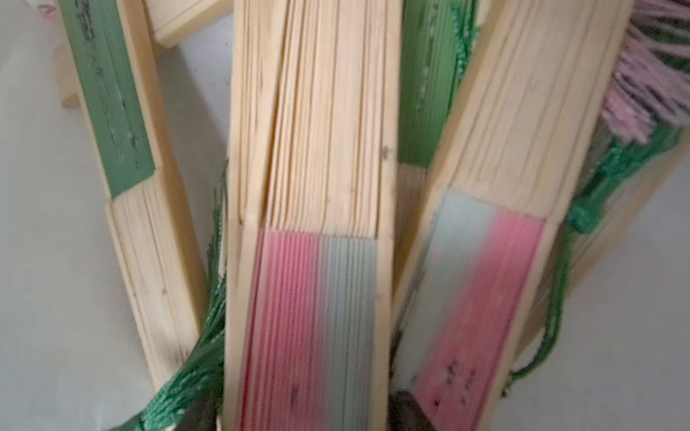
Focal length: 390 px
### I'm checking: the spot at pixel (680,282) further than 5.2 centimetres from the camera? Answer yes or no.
yes

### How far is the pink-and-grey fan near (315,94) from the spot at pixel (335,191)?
2.1 centimetres

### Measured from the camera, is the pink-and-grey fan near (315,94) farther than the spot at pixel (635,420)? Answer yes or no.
no

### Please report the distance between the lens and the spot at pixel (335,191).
8.4 centimetres

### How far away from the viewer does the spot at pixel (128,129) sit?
12.8 centimetres

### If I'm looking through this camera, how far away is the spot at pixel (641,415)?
12.8 centimetres

